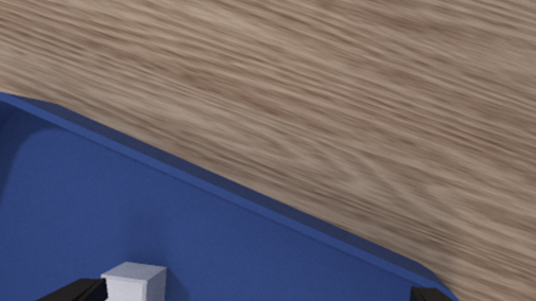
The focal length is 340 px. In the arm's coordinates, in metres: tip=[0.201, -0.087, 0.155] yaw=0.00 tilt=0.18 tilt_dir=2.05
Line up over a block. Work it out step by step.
Block: pixel (134, 294)
Going straight down, the gripper lands at: (288, 232)
Error right in the picture ≈ -0.071 m
Error up in the picture ≈ -0.029 m
Picture right, in the arm's axes = (cos(yaw), sin(yaw)) = (cos(0.00), sin(0.00)) = (1.000, 0.000)
Picture up, in the arm's axes = (-sin(yaw), cos(yaw)) = (0.000, 1.000)
Move = error right × picture right + error up × picture up = -0.071 × (1.000, 0.000) + (-0.029) × (0.000, 1.000) = (-0.071, -0.029) m
New position = tip + move = (0.201, -0.087) + (-0.071, -0.029) = (0.130, -0.116) m
Length of the move = √((-0.071)² + (-0.029)²) = 0.077 m
Lined up to begin with (within 0.02 m)? 0.077 ≥ 0.02, so no
